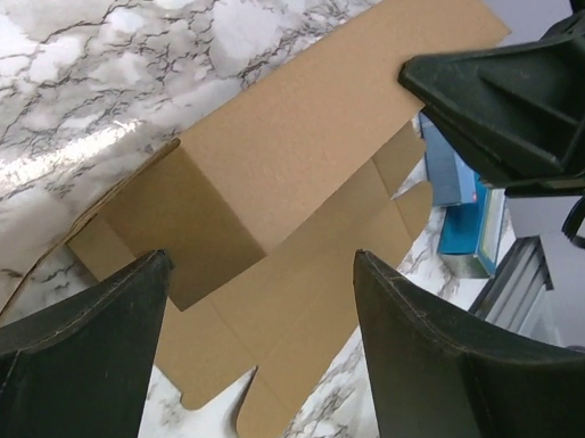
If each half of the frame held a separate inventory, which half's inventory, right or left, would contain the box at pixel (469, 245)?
right
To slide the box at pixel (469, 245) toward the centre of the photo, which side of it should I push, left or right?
right
